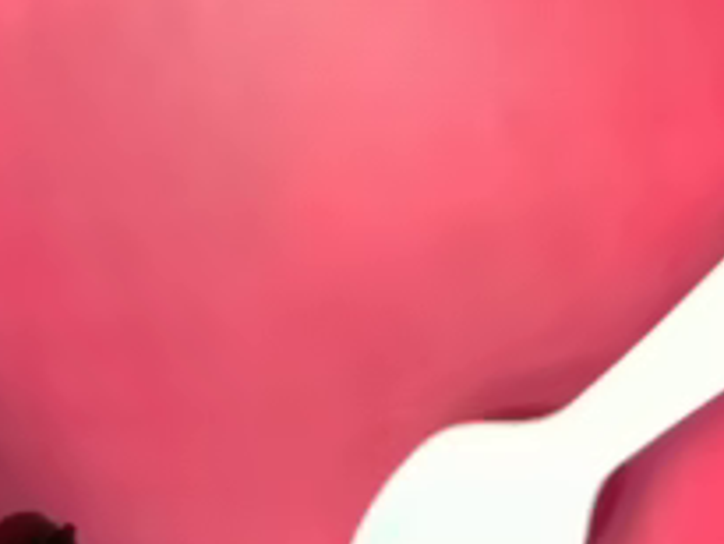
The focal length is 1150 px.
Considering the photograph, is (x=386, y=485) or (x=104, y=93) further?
(x=104, y=93)

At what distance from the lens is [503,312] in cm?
19.7

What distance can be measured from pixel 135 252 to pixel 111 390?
0.03m

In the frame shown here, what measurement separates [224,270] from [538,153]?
0.07 meters

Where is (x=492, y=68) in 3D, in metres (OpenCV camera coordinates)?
(0.022, -0.034, 0.187)

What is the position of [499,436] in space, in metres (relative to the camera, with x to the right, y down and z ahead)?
(0.024, 0.027, 0.195)

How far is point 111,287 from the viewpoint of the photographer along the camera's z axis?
247 millimetres

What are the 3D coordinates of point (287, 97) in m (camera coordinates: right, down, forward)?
(-0.013, -0.032, 0.211)

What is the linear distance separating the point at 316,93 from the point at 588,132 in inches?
2.09

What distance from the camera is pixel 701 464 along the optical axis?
183mm

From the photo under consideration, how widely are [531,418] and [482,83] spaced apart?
58 millimetres

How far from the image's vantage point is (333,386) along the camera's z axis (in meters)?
0.22

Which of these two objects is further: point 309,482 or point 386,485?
point 309,482

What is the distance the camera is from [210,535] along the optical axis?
0.25 metres

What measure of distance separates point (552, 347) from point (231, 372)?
0.07 meters

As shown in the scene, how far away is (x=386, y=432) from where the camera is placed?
216mm

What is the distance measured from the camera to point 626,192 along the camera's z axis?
17.9 cm

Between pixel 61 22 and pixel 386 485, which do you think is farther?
pixel 61 22

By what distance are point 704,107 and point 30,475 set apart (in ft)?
0.59

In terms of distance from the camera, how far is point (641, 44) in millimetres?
172

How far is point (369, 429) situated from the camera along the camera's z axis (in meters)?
0.22
